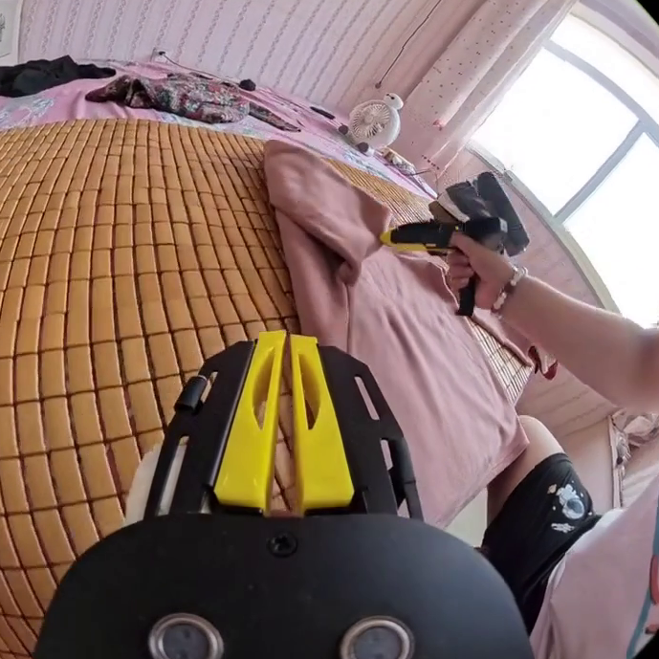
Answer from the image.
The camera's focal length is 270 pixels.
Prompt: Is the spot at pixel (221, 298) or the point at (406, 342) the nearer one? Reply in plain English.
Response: Between the spot at pixel (221, 298) and the point at (406, 342), the one that comes first in depth is the spot at pixel (221, 298).

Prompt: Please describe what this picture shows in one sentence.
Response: A person holding a black and yellow gripper handles a pink garment on a bed covered with a brown tiled mat, while a second black and yellow gripper appears in the foreground.

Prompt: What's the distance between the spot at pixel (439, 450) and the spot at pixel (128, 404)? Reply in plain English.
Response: The direct distance between the spot at pixel (439, 450) and the spot at pixel (128, 404) works out to 30.8 cm.

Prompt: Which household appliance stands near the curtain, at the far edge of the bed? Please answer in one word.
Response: Fan

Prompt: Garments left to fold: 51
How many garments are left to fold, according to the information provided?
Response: There are 51 garments left to fold.

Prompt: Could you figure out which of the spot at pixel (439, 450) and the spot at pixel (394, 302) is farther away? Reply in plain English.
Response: Seen from the camera, of the spot at pixel (439, 450) and the spot at pixel (394, 302) the further one is the spot at pixel (394, 302).

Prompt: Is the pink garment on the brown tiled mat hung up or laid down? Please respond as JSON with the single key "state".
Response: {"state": "laid down"}

